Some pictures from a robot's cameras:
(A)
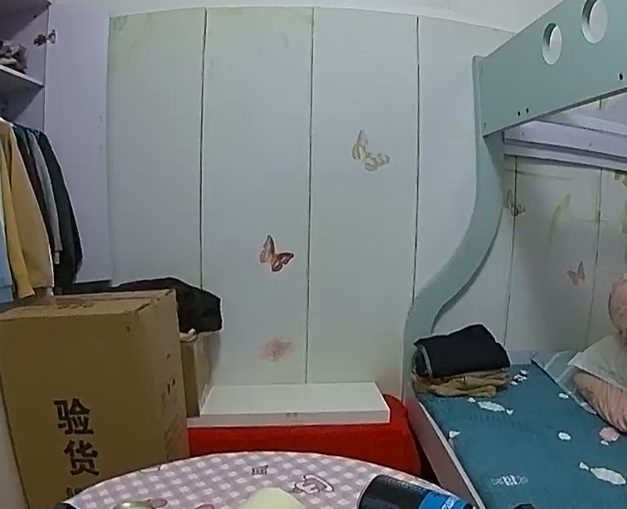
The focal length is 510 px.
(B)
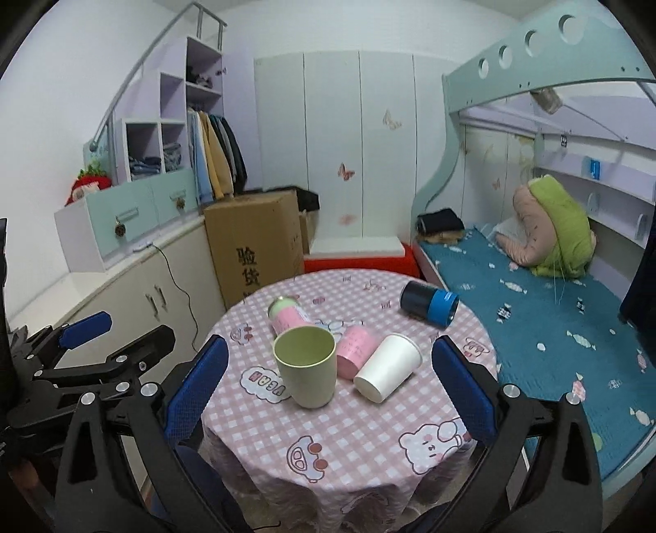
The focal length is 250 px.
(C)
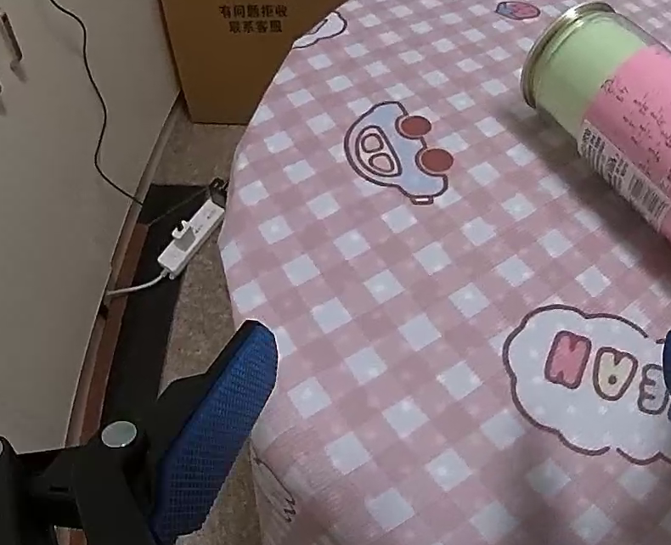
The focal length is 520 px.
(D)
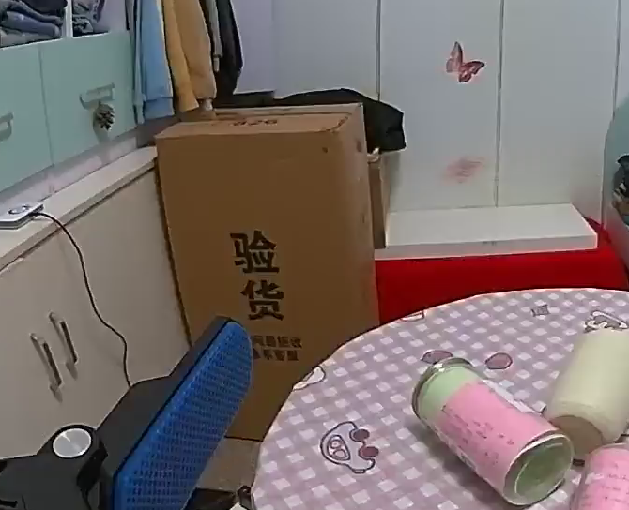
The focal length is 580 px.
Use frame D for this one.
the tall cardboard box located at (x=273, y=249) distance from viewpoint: 4.3 ft
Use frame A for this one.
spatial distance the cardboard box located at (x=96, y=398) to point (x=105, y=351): 0.4 ft
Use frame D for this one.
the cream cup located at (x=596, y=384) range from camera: 1.4 ft
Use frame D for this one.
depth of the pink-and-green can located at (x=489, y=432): 1.3 ft
